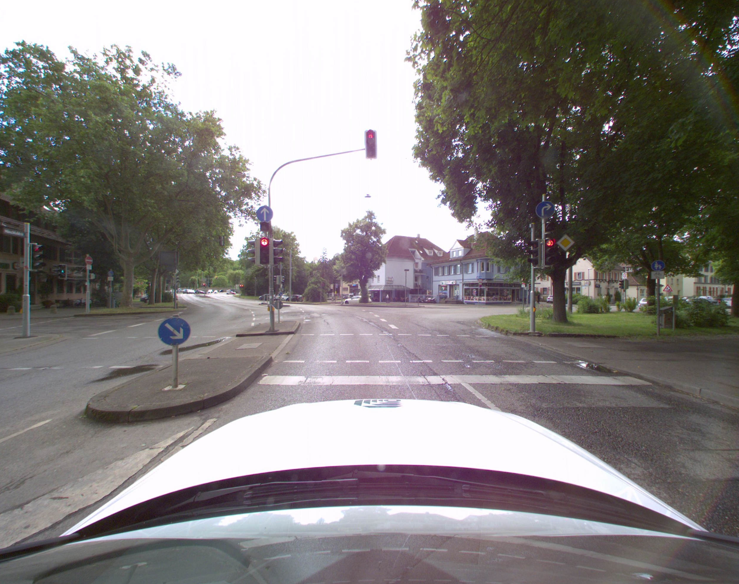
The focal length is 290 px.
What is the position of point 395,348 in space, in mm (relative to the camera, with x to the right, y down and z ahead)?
(697, 1504, 7744)

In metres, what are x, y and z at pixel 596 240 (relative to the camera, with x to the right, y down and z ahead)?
(9.61, -2.14, 12.00)

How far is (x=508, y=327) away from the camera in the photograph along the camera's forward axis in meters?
11.3

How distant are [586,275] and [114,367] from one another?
204 ft

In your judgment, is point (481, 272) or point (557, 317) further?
point (481, 272)

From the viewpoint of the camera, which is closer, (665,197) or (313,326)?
(665,197)

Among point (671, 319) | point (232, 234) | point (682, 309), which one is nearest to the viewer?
point (671, 319)

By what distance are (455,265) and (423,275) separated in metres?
12.3

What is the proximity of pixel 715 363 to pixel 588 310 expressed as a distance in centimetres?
2211

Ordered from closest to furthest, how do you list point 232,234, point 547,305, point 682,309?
point 682,309
point 547,305
point 232,234

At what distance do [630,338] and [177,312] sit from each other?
1137 inches

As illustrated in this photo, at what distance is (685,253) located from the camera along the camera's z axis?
2546 cm

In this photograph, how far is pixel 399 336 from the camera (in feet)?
31.8

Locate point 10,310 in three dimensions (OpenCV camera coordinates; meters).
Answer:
(-24.37, 1.22, 19.86)

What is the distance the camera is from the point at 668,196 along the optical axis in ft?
28.0

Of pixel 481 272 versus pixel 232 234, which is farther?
pixel 481 272

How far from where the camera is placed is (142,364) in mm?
6507

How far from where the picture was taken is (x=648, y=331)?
11573 mm

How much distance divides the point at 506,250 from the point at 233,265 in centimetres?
5086

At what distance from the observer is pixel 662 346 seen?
845cm

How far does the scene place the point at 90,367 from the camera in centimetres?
628

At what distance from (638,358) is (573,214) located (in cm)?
809

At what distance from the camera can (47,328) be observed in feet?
46.0
